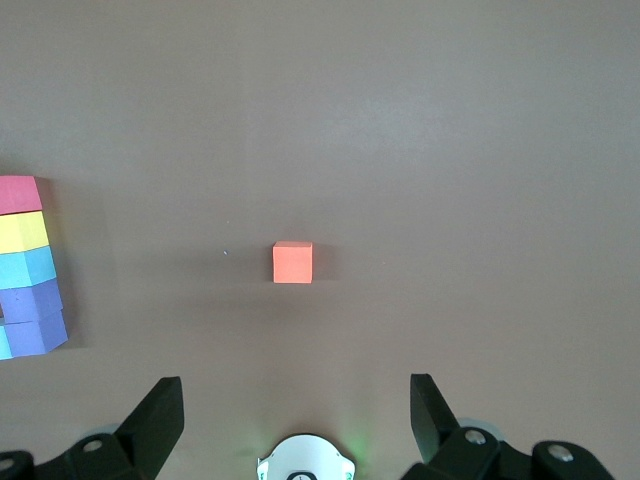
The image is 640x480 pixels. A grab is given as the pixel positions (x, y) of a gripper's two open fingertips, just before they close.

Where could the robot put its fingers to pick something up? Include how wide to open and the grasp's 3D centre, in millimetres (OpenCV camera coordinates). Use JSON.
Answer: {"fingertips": [[270, 259], [317, 260]], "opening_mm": 80, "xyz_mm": [-48, 32, 660]}

